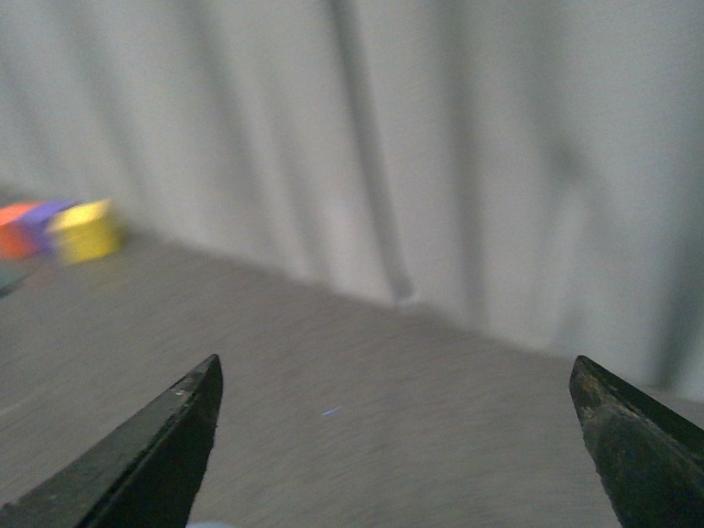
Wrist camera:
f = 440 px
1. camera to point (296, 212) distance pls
Estimated at 52.3 cm.
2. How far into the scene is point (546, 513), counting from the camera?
Somewhere near 29.3 cm.
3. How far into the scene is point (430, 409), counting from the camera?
I'd say 37.2 cm.
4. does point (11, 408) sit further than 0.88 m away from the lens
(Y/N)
N
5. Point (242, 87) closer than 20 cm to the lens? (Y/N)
N
